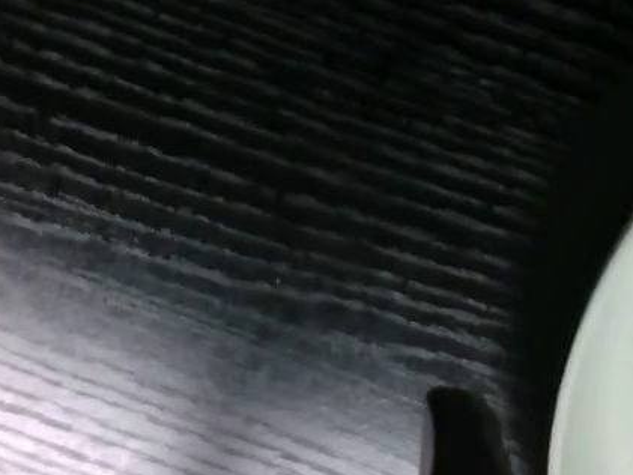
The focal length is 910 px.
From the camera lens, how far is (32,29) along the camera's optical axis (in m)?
0.169

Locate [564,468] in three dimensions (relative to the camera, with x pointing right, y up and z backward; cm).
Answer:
(4.9, -4.6, -18.5)

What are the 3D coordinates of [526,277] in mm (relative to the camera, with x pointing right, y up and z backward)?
(42, -8, -185)

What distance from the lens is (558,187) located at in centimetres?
18.0

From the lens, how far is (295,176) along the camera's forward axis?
17.8 centimetres

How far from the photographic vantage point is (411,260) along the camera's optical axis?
0.183 metres

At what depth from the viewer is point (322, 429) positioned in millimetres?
192

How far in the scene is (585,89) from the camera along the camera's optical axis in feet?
0.575

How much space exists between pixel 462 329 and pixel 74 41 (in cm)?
9.5

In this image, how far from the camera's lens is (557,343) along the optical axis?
0.619 feet

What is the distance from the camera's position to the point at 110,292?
0.597 ft

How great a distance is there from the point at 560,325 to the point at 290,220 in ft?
0.193

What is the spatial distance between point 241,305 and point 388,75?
0.179 ft

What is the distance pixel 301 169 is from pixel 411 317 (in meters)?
0.038

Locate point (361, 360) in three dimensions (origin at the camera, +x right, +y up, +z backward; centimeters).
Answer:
(0.9, -2.5, -18.8)

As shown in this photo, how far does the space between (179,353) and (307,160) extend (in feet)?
0.158

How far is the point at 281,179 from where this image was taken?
178mm

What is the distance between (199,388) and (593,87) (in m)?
0.098
